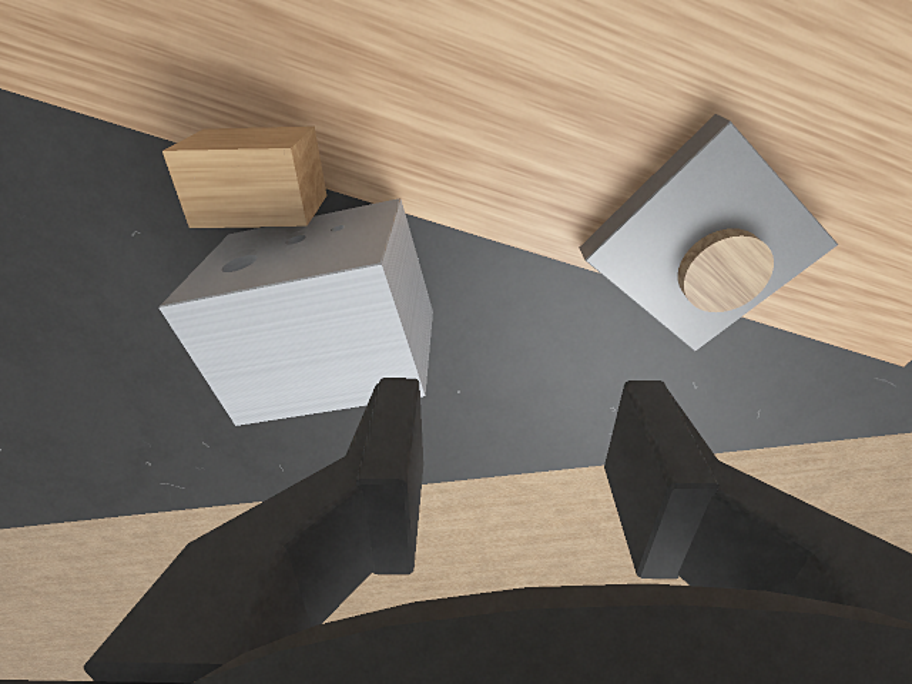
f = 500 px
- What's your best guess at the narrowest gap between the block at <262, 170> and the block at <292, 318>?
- ~0.3 in
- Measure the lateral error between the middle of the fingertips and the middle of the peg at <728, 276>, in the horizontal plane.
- ~4.0 in
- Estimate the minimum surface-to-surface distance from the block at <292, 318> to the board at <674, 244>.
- ~2.7 in
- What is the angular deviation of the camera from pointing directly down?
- ~35 degrees
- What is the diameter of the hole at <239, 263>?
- ~0.5 in
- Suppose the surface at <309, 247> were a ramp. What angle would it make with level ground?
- ~89 degrees
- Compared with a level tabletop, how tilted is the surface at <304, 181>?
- ~89 degrees
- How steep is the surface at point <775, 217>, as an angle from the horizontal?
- ~0 degrees
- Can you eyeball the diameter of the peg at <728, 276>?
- ~1.3 in
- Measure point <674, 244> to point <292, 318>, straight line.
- ~5.9 in
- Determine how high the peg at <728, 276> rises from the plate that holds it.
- ~0.3 in
